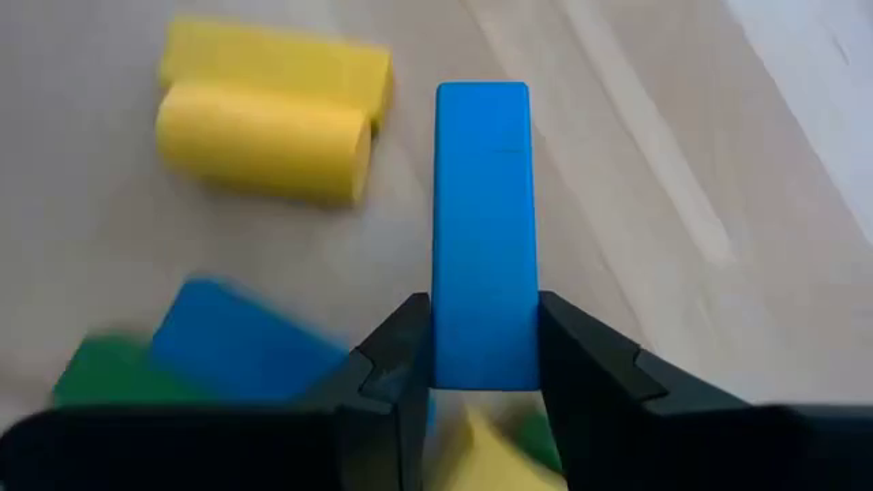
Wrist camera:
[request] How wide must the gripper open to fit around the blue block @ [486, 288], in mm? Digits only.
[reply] 23
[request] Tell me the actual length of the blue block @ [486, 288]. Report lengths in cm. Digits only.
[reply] 7.4
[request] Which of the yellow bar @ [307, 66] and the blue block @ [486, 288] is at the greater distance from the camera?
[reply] yellow bar
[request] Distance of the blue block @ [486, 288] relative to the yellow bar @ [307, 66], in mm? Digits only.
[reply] 101
